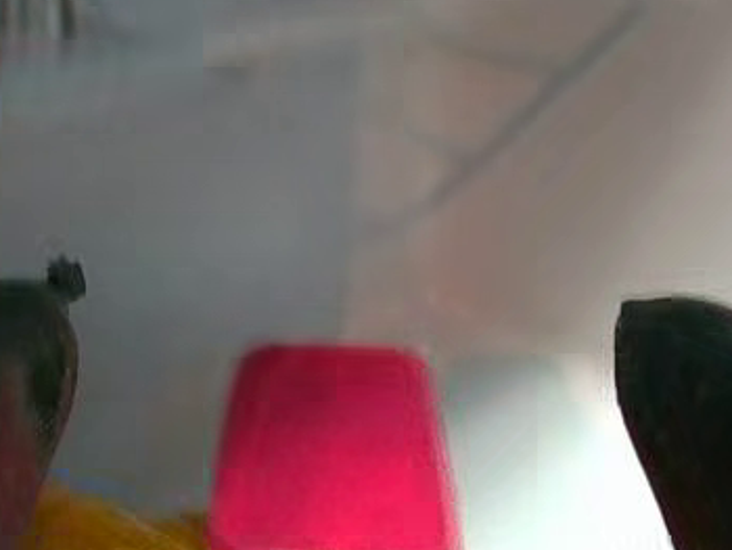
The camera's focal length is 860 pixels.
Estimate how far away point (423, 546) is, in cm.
18.9
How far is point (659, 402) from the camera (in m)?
0.087
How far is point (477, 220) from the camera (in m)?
0.374
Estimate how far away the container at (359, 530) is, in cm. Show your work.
Real size ≈ 5.6 cm
Endpoints: (210, 530), (456, 530)
Apparent size = 456 − 210 = 246 px
Depth = focal length × real size ÷ apparent size = 860 × 5.6 ÷ 246 = 19.6 cm
